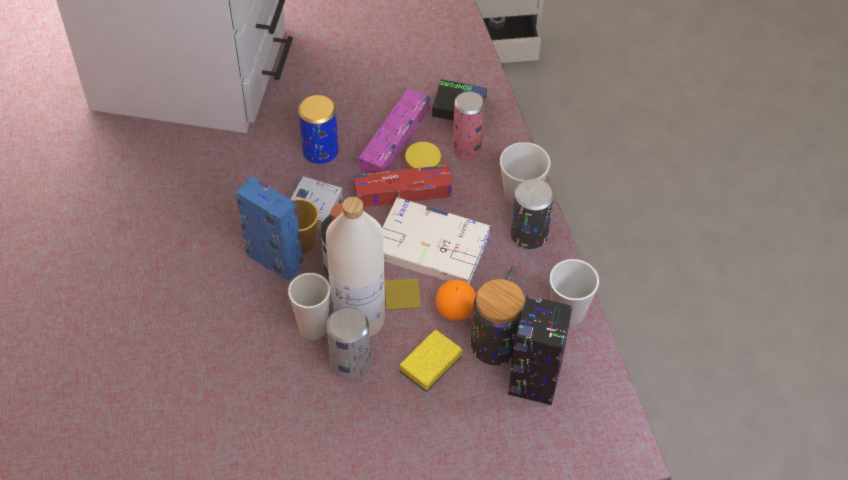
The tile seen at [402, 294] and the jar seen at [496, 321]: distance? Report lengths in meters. I get 0.24 m.
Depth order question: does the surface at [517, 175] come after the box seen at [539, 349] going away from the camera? Yes.
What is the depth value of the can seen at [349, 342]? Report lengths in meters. The depth is 2.02 m.
